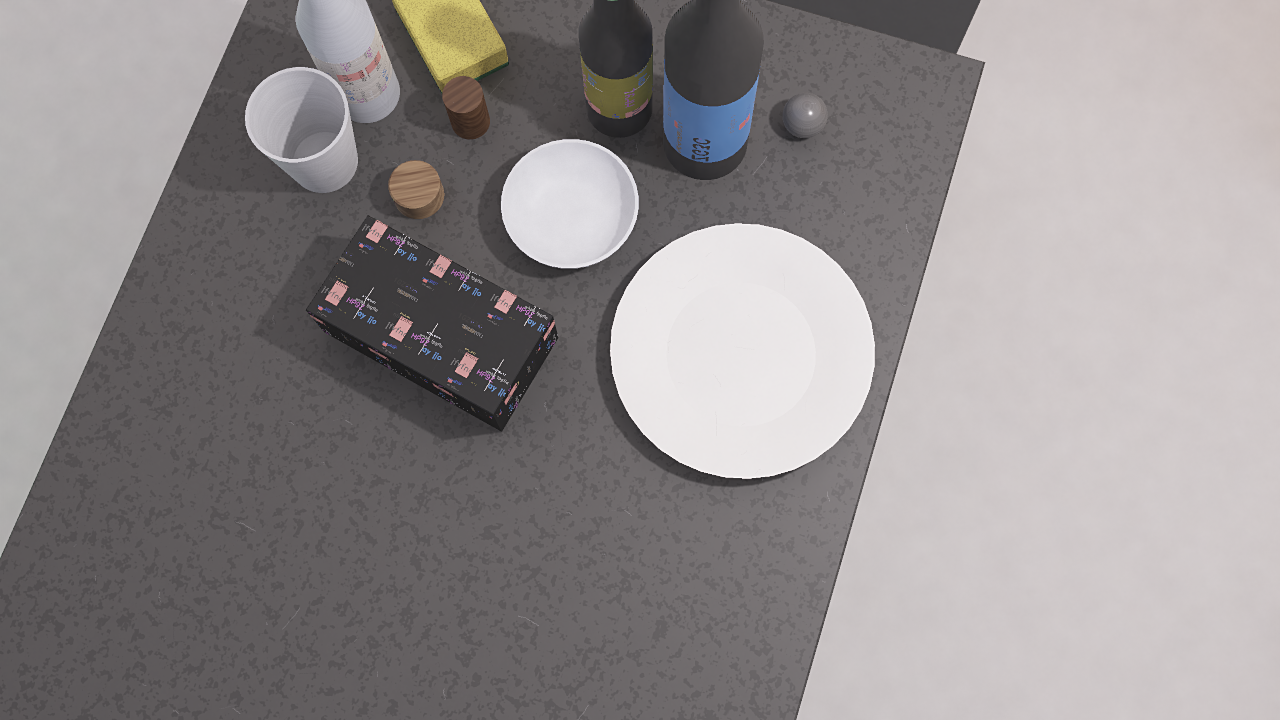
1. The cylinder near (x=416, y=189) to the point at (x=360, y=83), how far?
approx 10.0 cm
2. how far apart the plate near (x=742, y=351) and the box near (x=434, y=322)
Around 26.2 cm, point to point.
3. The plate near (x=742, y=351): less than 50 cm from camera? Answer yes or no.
No.
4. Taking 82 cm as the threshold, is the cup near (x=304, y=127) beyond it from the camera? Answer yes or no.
Yes.
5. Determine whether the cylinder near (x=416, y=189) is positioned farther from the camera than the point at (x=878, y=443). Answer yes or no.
No.
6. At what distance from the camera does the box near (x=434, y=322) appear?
I'd say 111.4 cm.
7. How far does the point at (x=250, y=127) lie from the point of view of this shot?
Maybe 112.8 cm.
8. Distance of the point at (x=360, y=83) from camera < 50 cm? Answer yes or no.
No.
